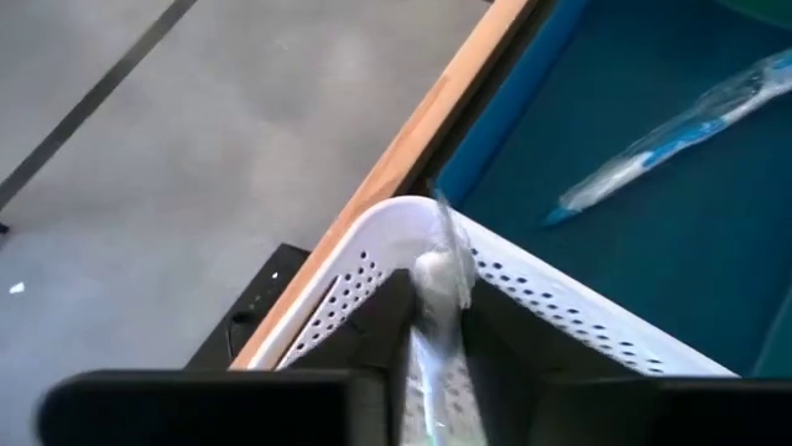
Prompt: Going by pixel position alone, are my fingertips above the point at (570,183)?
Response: No

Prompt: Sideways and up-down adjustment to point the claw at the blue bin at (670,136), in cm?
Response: Right: 14.0cm, then up: 2.7cm

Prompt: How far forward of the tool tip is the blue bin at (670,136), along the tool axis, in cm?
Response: Around 12.8cm

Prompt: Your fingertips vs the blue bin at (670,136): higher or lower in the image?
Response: Lower

